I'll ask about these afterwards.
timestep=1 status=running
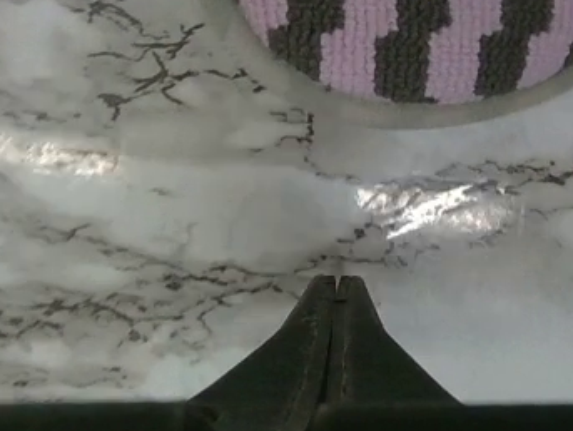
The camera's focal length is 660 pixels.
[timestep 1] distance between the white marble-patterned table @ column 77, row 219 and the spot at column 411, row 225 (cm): 8
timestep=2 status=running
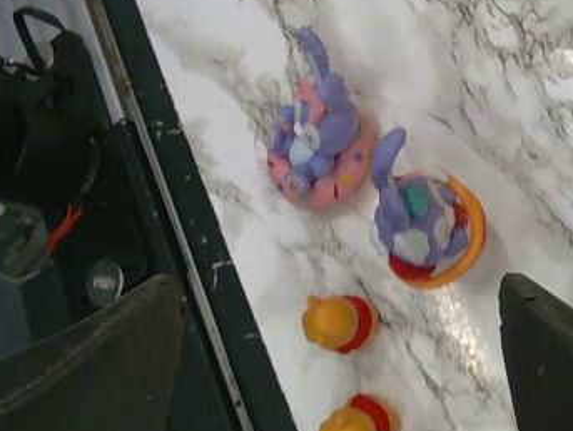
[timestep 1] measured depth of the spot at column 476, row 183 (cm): 15
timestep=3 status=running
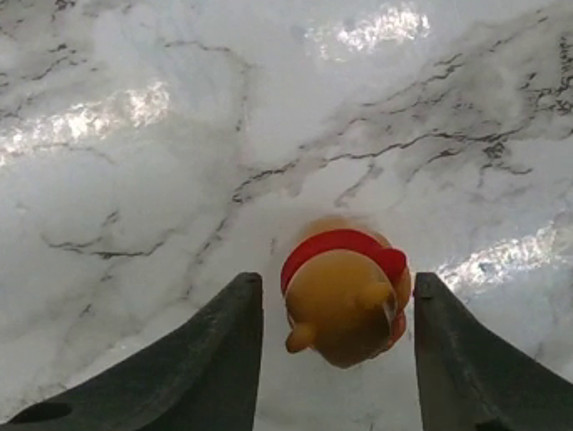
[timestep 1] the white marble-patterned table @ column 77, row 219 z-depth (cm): 15
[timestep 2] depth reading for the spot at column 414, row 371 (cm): 32
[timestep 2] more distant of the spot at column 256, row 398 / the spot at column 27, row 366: spot at column 256, row 398
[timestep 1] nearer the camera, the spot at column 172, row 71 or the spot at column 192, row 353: spot at column 172, row 71
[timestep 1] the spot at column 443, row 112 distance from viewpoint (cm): 14
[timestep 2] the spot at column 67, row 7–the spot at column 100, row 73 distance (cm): 7
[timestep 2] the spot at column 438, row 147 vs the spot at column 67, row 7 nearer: spot at column 438, row 147
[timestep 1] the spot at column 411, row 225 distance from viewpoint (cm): 15
